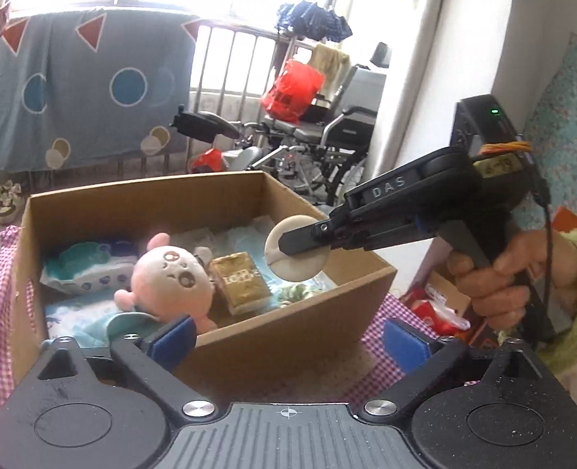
Which is nearer in depth, the point at column 419, row 277 or the point at column 428, row 84? -> point at column 428, row 84
closest to cam between the point at column 224, row 237 and the point at column 272, row 250? -> point at column 272, row 250
What depth does the camera see the point at column 316, row 203 at, in millimeters? Just the number. -> 1414
Determine whether the point at column 466, row 178 or the point at column 240, row 60 is closer to the camera. -> point at column 466, row 178
Can you measure the point at column 240, row 60 to the point at column 419, row 277, in millimeters? Just the number. -> 1508
Estimate the true distance between the point at column 224, row 237 and the point at column 316, row 203. Use millimeters. Just the number. -> 990
